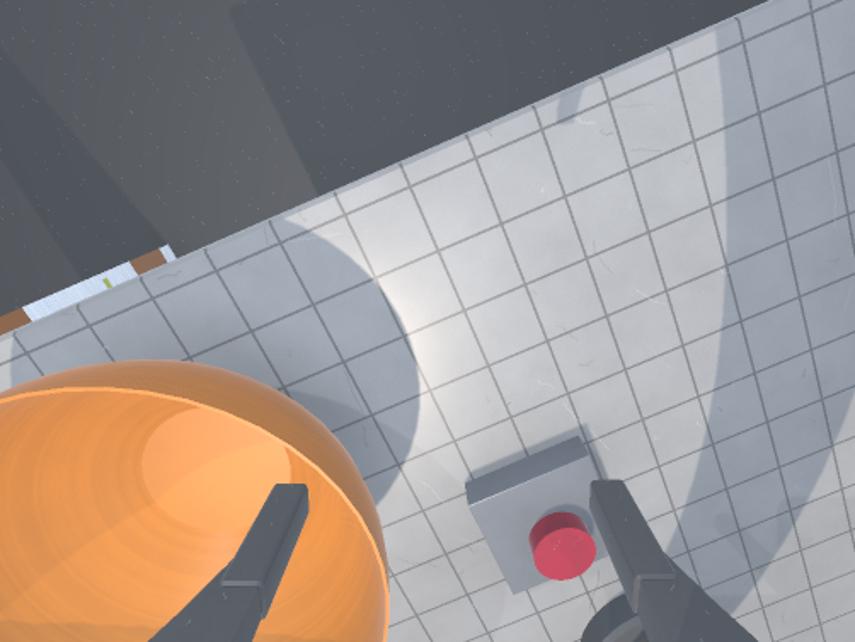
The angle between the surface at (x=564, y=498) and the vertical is 90°.
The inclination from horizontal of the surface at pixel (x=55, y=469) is 45°.
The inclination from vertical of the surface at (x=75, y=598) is 37°.
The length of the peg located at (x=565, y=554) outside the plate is 0.5 in.
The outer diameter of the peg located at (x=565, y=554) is 1.3 in.
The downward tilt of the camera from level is 71°.
